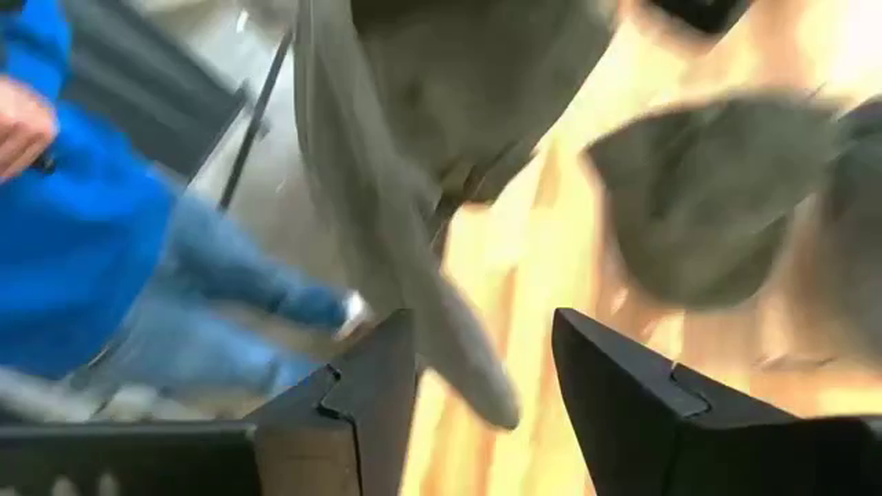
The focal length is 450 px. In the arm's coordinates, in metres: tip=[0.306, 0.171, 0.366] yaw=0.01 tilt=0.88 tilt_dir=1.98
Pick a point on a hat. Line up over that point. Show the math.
Hat: at (709, 167)
Where the gripper would land: (628, 419)
Error right in the image ≈ 0.090 m
Error up in the image ≈ 0.149 m
Image right, in the arm's axes = (cos(yaw), sin(yaw)) = (cos(0.01), sin(0.01)) = (1.000, 0.010)
Image up, in the arm's axes = (-sin(yaw), cos(yaw)) = (-0.010, 1.000)
Move = error right · image right + error up · image up = 0.090 · (1.000, 0.010) + 0.149 · (-0.010, 1.000) = (0.089, 0.150) m
Target = tip + move = (0.306, 0.171) + (0.089, 0.150) = (0.395, 0.321) m
Distance to move = √(0.089² + 0.150²) = 0.174 m
Lined up before the move (within 0.02 m)? 0.174 ≥ 0.02, so no
